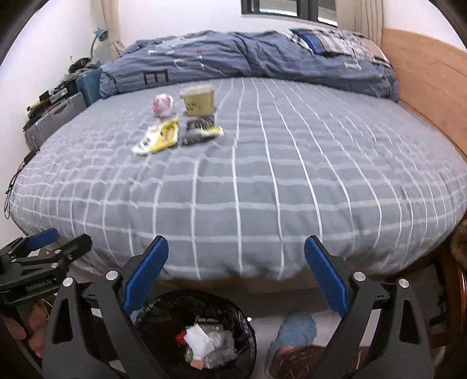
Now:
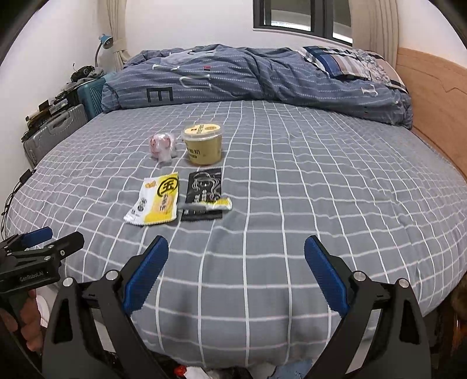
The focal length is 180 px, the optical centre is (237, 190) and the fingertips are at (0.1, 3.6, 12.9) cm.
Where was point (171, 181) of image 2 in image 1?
[172, 124]
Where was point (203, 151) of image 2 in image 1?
[199, 103]
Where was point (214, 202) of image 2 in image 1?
[208, 129]
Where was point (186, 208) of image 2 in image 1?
[185, 137]
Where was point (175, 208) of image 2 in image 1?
[176, 138]
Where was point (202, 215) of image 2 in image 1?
[199, 142]
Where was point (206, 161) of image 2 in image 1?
[201, 113]
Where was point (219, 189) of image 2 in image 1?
[212, 125]
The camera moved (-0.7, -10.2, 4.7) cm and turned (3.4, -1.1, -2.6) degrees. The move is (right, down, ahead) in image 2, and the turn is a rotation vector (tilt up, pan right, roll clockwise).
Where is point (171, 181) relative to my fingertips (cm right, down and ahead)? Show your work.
Match in image 1: (172, 124)
Lens distortion: too large to triangulate
Depth by eye ≈ 28.6 cm
Right of the camera ≈ -11.1 cm
Down from the camera ≈ -1.4 cm
From the fingertips = (right, down, depth) − fingertips = (-11.1, -1.4, 28.6) − (0.1, 3.6, 12.9) = (-11.2, -5.0, 15.7) cm
Between the fingers? no
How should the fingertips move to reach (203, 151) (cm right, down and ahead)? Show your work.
Match in image 1: (199, 103)
Lens distortion: too large to triangulate
Depth by eye ≈ 32.5 cm
Right of the camera ≈ -6.3 cm
Down from the camera ≈ -7.2 cm
From the fingertips = (right, down, depth) − fingertips = (-6.3, -7.2, 32.5) − (0.1, 3.6, 12.9) = (-6.4, -10.8, 19.6) cm
Between the fingers? no
